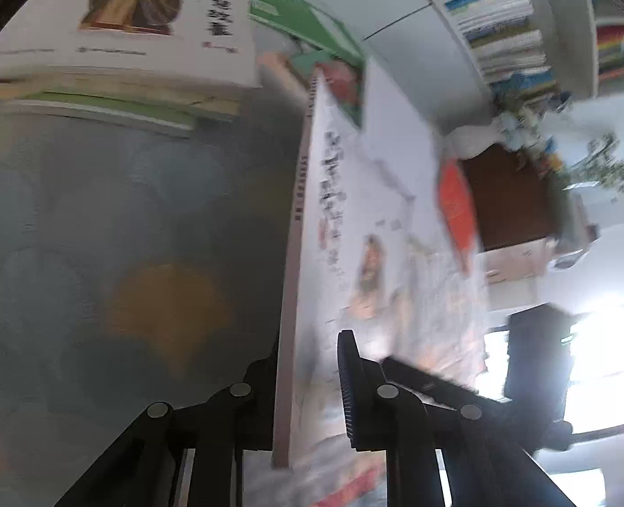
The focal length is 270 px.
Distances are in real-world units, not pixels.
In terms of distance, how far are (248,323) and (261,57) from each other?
19.7cm

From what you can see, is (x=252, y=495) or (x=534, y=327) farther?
(x=534, y=327)

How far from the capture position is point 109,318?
8.3 cm

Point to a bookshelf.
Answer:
(496, 29)

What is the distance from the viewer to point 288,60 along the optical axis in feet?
0.65

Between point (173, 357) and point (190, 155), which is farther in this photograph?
point (190, 155)

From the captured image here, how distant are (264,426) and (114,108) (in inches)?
5.83

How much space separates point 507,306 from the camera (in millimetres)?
1614

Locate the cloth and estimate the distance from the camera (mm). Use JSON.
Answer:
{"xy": [94, 237], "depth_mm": 84}

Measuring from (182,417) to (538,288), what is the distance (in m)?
2.18

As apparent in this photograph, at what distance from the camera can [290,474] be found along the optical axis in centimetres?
11.6

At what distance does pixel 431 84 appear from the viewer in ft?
1.71

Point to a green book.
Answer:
(296, 15)

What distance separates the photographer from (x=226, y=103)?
0.427ft

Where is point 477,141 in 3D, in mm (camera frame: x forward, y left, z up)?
(571, -425, 296)

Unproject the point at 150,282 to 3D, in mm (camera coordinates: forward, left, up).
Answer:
(99, 67, -11)

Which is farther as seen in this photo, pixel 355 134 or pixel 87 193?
pixel 355 134

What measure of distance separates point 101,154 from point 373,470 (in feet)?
0.89

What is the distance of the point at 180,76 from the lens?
104mm

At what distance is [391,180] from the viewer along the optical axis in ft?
0.83
